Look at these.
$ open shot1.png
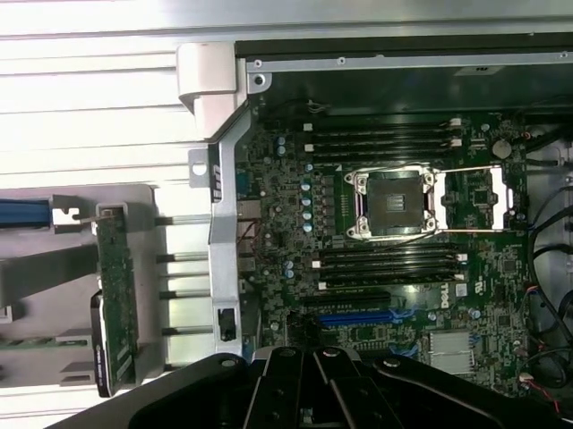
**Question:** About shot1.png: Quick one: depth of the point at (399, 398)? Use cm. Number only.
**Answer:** 9.6

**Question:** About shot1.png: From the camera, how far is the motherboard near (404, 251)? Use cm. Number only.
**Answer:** 36.2

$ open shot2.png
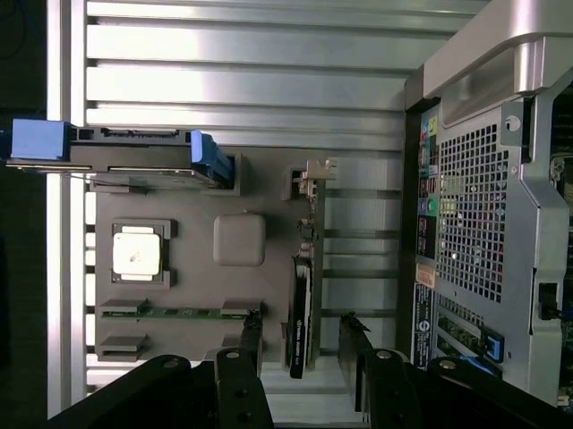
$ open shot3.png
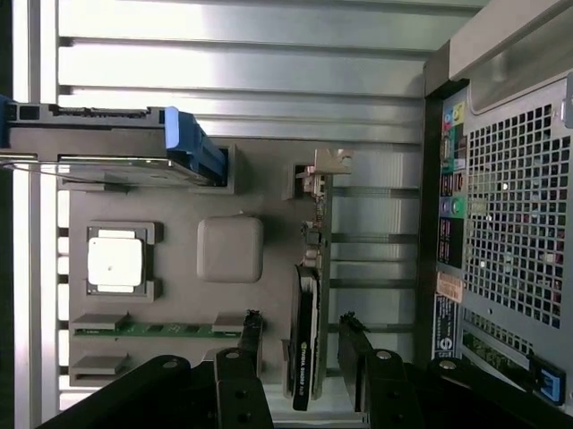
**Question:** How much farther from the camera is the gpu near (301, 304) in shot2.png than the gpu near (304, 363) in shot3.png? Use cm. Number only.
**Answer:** 4.2

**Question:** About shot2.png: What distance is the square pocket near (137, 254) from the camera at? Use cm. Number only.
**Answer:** 32.0

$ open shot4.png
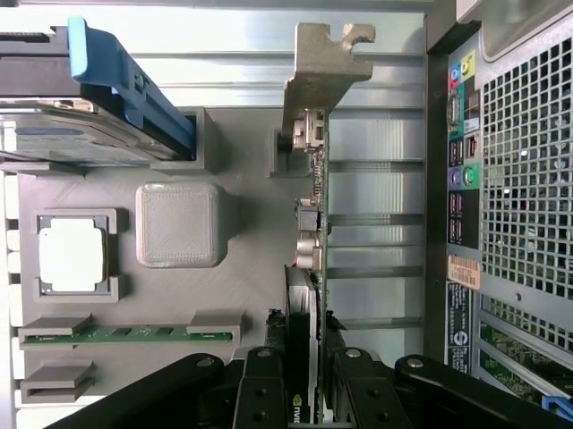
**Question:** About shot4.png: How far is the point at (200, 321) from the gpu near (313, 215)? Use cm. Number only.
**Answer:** 14.5

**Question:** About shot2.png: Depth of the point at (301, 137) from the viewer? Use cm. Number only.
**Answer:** 34.4

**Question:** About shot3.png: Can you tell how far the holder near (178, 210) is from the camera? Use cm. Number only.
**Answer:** 29.3

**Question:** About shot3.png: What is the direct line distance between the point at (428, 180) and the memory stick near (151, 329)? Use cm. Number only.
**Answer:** 25.4

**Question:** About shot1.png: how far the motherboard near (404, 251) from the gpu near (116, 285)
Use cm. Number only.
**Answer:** 27.9

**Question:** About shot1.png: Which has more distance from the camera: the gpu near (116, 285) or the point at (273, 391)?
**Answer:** gpu near (116, 285)

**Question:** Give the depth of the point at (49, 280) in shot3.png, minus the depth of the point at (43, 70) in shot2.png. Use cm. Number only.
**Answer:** -85.1

